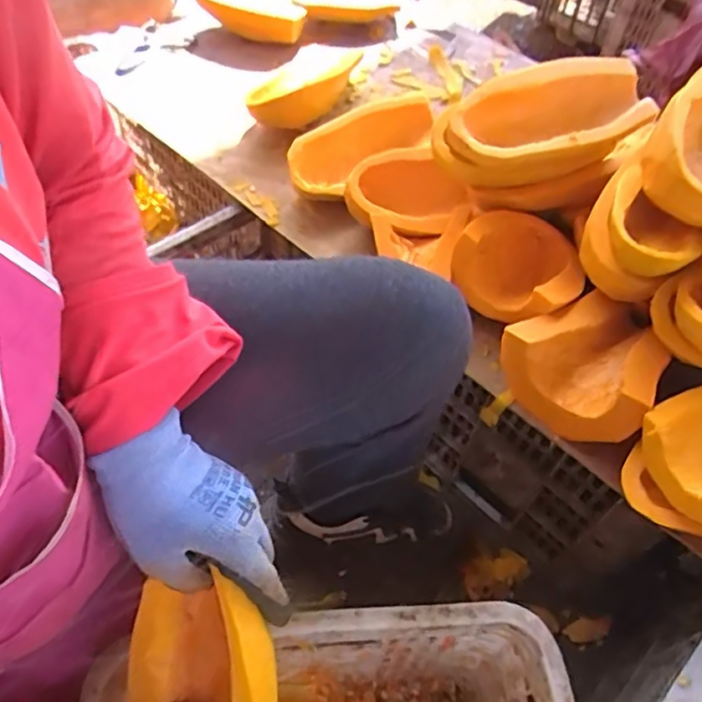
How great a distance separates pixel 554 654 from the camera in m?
0.458

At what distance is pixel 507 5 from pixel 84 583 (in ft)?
5.897

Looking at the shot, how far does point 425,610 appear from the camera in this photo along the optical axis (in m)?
0.477

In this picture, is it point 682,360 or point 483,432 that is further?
point 483,432

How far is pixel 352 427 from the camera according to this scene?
0.449 metres

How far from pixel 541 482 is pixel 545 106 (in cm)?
42.6

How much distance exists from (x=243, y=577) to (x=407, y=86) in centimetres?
80.5

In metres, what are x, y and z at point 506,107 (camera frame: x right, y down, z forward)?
(0.173, -0.271, 0.668)

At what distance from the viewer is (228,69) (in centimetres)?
96.3

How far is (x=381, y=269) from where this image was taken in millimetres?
442

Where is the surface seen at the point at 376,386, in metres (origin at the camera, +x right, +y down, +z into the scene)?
(0.018, 0.024, 0.422)

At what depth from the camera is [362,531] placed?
0.723 m

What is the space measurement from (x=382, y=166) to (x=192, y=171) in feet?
1.183

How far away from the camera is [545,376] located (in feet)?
1.912

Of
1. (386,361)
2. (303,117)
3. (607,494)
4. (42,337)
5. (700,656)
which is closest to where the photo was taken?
(42,337)

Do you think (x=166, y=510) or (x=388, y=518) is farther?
(x=388, y=518)

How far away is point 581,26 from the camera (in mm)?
1477

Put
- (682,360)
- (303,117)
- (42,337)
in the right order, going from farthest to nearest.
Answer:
(303,117) → (682,360) → (42,337)

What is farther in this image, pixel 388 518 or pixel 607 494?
pixel 388 518

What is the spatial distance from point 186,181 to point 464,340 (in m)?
0.690

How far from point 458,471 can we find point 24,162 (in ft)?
2.172

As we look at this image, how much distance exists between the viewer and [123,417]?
36.1 cm

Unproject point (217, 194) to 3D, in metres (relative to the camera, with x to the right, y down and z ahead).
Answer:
(-0.207, -0.242, 0.938)
